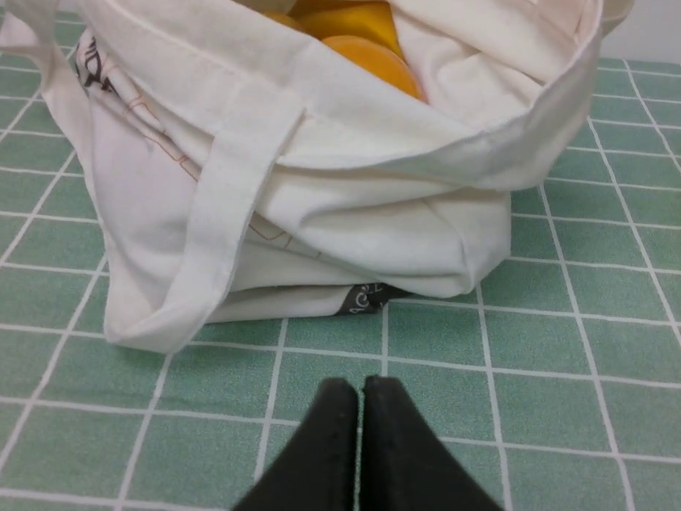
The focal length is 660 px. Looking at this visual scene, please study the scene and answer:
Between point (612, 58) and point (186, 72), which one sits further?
point (612, 58)

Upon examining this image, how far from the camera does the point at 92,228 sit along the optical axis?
355 mm

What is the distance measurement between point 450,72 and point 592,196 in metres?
0.157

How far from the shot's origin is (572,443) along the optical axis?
276mm

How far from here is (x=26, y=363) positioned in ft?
0.943

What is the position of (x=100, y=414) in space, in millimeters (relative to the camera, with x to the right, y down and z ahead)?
(-97, 65, 271)

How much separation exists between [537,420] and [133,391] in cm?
17.2

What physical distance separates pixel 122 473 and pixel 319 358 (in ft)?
0.310

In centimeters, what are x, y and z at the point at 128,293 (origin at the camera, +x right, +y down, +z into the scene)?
(-8.9, 1.6, 27.9)

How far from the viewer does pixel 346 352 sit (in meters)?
0.303

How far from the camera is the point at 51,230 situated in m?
0.352

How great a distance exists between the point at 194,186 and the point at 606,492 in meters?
0.199

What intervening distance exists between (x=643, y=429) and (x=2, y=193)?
1.139 feet

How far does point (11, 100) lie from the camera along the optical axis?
445mm

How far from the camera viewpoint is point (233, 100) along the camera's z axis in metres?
0.238

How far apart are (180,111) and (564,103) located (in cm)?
14.3

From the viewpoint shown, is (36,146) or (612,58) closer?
(36,146)

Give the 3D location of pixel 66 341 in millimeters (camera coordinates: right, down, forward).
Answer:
(-122, 38, 298)

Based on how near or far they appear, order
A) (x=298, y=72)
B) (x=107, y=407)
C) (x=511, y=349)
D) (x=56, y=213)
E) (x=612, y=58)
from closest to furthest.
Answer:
(x=298, y=72) < (x=107, y=407) < (x=511, y=349) < (x=56, y=213) < (x=612, y=58)

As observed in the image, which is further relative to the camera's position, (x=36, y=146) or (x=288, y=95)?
(x=36, y=146)

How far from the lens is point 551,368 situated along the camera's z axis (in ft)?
1.000

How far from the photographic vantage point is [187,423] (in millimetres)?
270

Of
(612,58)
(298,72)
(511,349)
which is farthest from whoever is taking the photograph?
(612,58)
